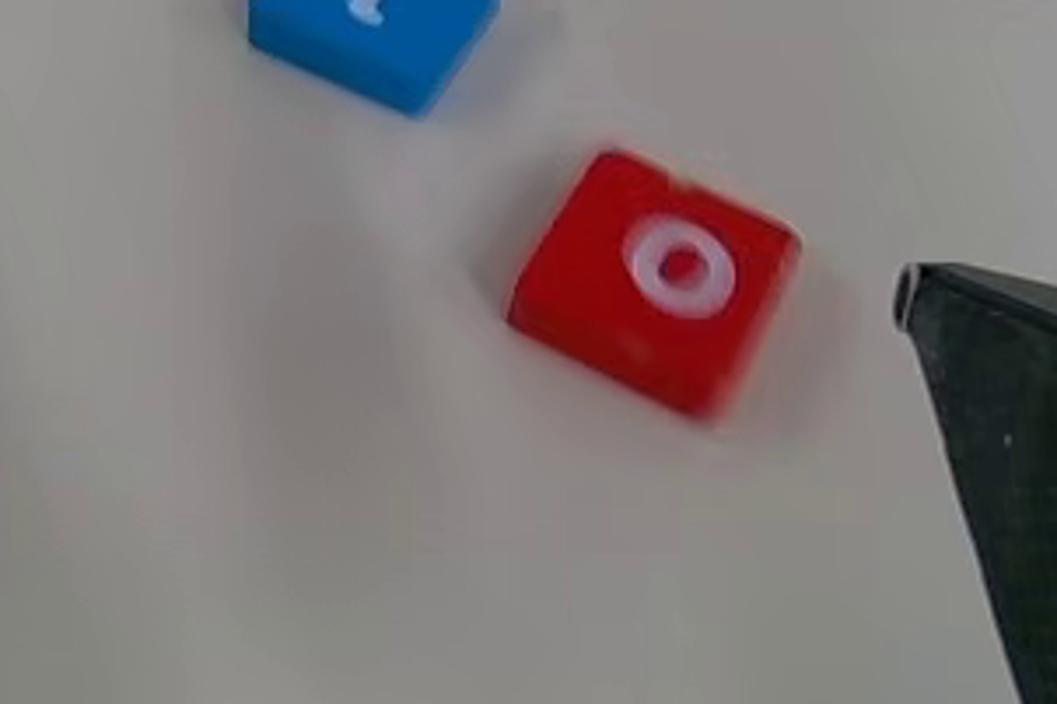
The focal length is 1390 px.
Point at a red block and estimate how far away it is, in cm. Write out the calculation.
Location: (656, 278)
Endpoints: (552, 229), (762, 333)
Apparent size = sqrt((762 - 552)**2 + (333 - 229)**2) = 234 px
True size ~ 3.3 cm
Distance from the camera = focal length * true size / apparent size = 1390 * 3.3 / 234 = 19.6 cm
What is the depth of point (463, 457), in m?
0.192
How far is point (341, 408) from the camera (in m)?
0.196
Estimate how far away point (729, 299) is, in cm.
19.8
